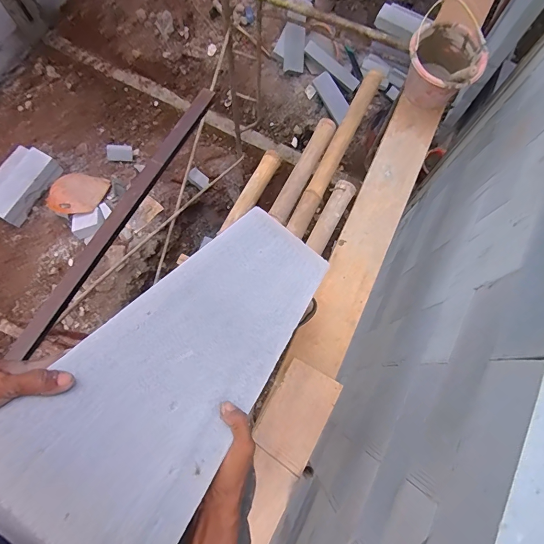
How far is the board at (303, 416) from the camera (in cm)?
110.6
